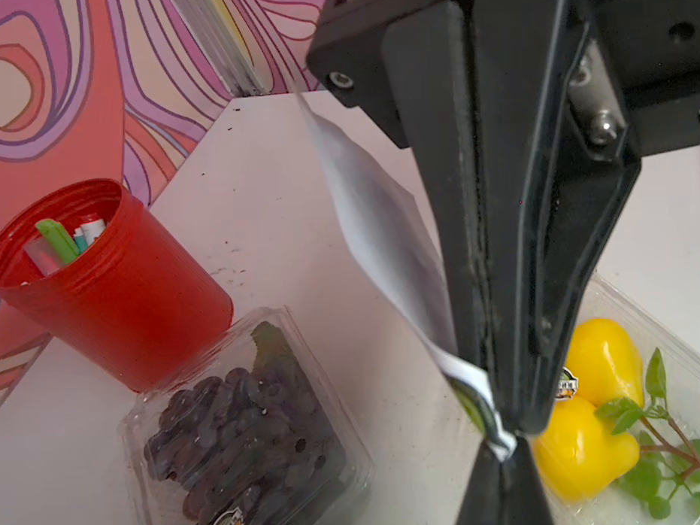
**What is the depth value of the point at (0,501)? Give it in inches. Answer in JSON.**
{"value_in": 21.8}

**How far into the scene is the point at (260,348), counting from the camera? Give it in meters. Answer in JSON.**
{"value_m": 0.448}

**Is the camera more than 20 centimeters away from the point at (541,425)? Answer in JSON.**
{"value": false}

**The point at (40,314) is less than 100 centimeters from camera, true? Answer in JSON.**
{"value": true}

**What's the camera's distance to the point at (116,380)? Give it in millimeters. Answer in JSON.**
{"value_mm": 582}

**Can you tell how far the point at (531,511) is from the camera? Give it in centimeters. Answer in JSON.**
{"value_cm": 7.6}

